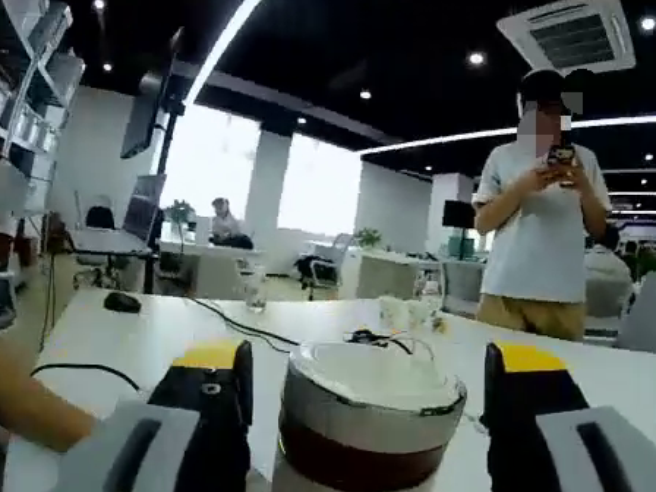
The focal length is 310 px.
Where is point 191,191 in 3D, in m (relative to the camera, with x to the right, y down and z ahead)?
(-1.884, -0.694, 3.875)

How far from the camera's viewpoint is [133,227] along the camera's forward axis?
3.057 ft

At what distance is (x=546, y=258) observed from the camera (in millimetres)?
903

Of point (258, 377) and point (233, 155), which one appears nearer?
point (258, 377)

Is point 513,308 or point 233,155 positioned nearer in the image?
point 513,308

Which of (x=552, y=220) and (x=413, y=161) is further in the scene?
(x=413, y=161)

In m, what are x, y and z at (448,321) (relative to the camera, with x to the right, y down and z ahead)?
(0.424, 0.281, 1.026)

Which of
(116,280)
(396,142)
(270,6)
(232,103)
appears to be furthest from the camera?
(396,142)

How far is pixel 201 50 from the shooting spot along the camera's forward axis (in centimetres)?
285.6

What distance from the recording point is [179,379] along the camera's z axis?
78 millimetres

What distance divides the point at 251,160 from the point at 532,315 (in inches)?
167.27

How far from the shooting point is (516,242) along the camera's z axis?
985 millimetres

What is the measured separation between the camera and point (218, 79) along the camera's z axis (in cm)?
342.0

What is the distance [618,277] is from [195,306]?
7.677ft

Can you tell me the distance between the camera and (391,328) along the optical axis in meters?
0.888

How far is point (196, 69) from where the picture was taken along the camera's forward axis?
315.0 centimetres

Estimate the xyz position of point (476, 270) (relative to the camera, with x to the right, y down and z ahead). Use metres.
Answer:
(1.033, 0.191, 1.987)

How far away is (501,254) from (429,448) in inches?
45.38

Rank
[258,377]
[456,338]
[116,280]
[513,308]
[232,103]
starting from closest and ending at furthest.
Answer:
[258,377], [456,338], [513,308], [116,280], [232,103]

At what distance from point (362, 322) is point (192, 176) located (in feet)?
12.267

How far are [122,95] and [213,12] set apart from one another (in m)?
2.031

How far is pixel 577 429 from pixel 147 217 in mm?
1046

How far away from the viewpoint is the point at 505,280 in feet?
3.307
